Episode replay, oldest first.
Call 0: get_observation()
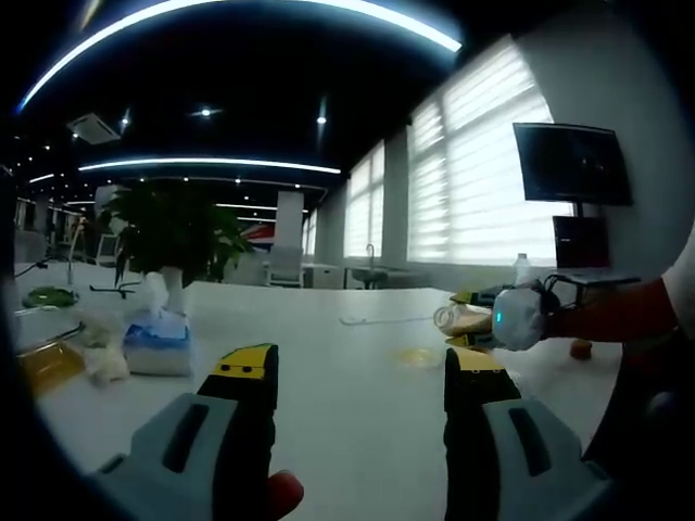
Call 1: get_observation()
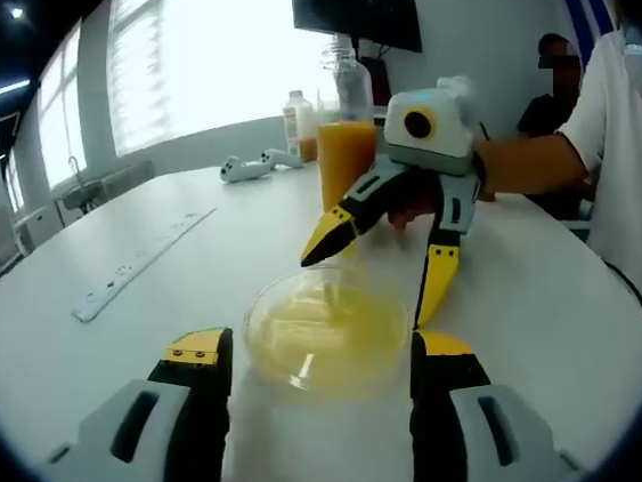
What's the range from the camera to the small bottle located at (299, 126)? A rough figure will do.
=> ~624 mm
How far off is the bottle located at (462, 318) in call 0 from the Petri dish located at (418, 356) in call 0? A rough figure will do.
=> ~104 mm
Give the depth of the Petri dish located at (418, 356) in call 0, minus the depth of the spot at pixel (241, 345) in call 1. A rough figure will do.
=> 229 mm
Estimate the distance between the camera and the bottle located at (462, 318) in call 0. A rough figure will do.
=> ~357 mm
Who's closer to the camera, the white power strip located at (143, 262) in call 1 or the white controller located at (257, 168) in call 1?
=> the white power strip
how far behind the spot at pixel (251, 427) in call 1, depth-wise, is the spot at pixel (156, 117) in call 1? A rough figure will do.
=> ~1037 mm
